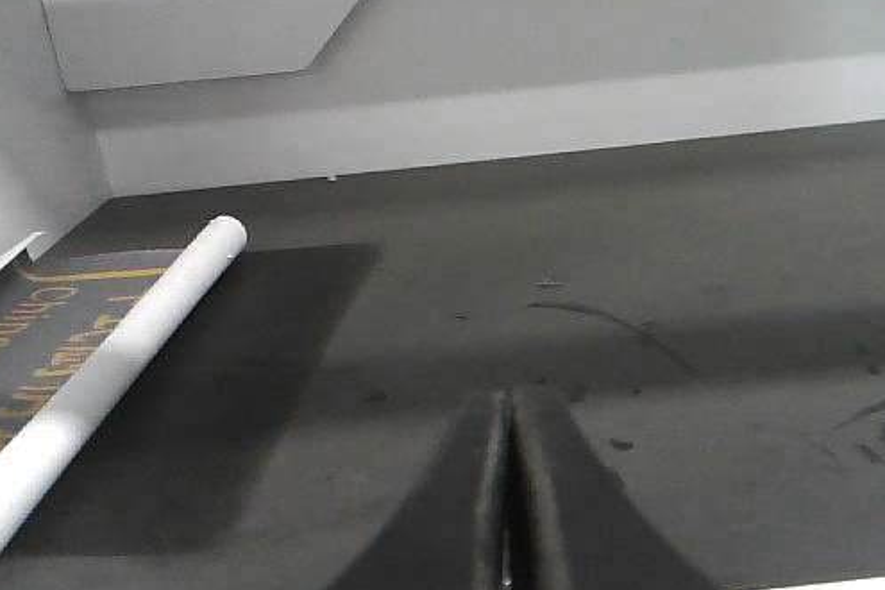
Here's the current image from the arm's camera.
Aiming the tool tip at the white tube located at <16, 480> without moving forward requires 0.241m left and 0.208m down.
